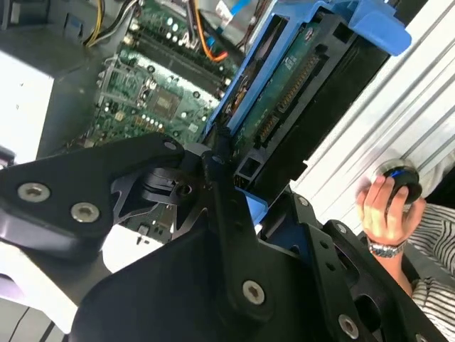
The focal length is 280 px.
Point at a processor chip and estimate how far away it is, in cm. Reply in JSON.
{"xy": [163, 103], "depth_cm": 43.5}
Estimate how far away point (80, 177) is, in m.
0.075
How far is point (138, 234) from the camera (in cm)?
36.7
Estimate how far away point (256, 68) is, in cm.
15.8
